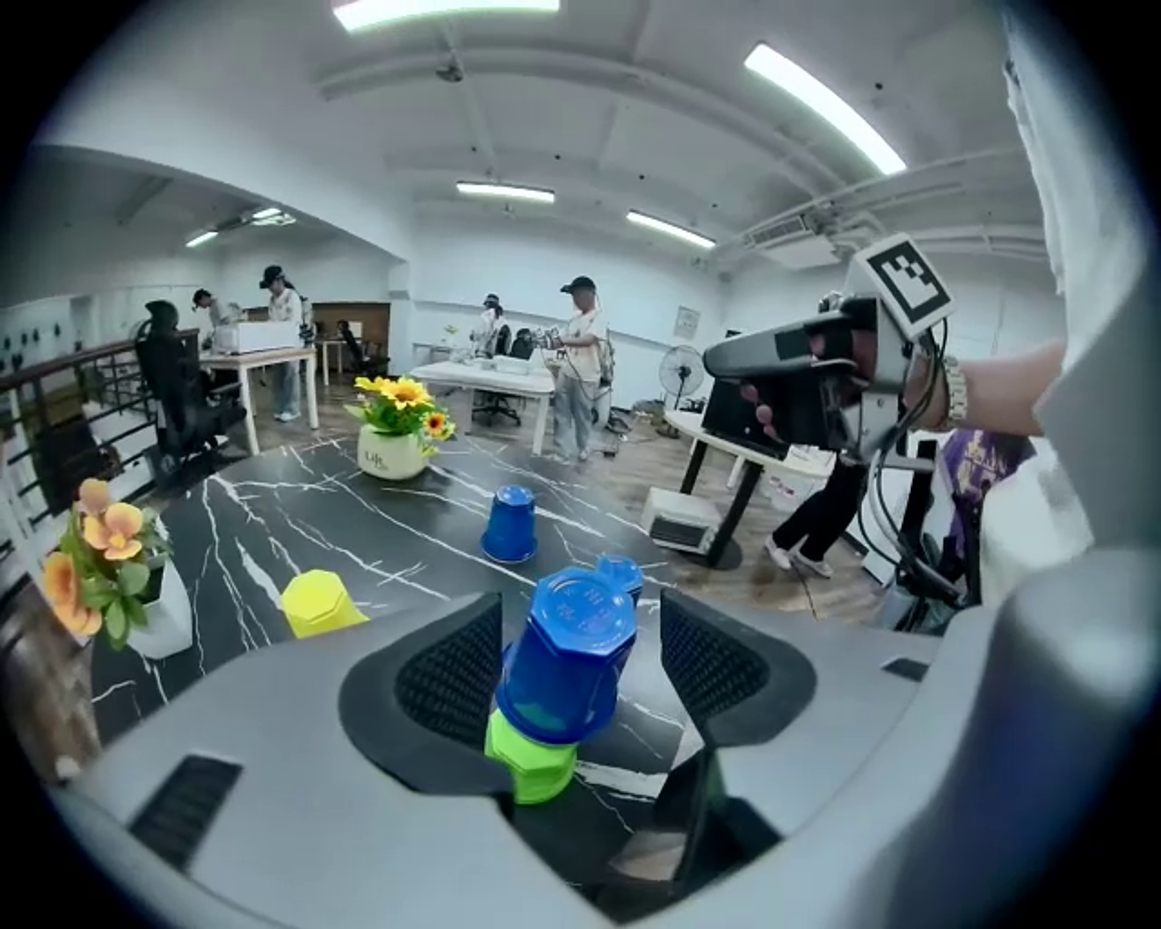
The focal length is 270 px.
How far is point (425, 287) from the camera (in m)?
4.023
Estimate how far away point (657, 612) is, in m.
0.299
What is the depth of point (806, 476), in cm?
102.8
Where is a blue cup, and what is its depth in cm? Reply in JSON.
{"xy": [510, 537], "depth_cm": 32.4}
